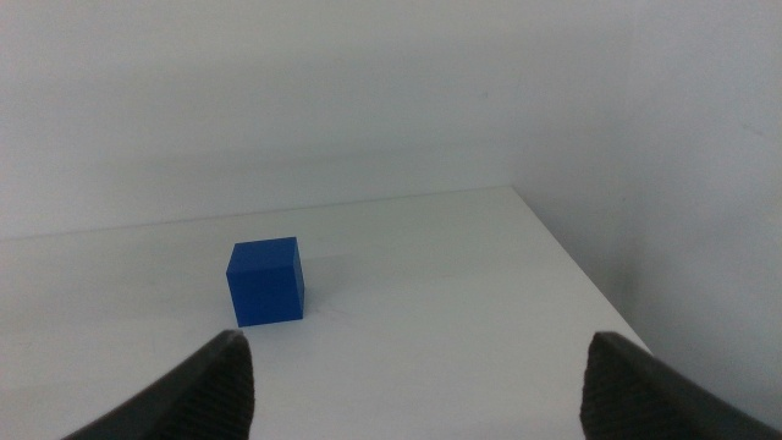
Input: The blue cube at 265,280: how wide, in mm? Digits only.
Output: 57
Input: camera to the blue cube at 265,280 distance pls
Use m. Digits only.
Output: 0.433
